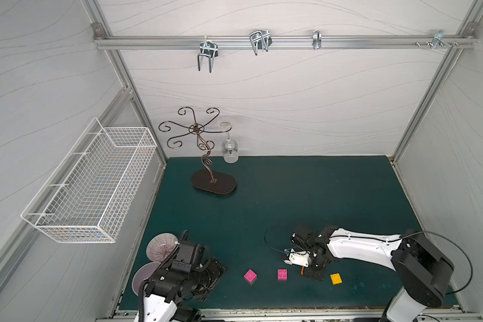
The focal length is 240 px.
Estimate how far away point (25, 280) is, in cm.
55.9
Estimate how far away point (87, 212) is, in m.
0.66
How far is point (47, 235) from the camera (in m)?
0.58
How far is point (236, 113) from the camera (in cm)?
110.4
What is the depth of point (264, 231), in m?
0.78
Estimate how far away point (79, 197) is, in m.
0.68
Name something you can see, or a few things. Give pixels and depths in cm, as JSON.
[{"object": "pink lego brick", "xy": [250, 276], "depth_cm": 82.5}, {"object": "pink lego brick", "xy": [282, 274], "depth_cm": 85.3}, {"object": "yellow lego brick", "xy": [336, 278], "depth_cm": 85.6}, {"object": "white wire basket", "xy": [88, 198], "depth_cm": 69.2}, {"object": "brown metal cup stand", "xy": [208, 180], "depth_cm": 111.6}, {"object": "aluminium top rail", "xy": [100, 42], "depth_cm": 78.8}]
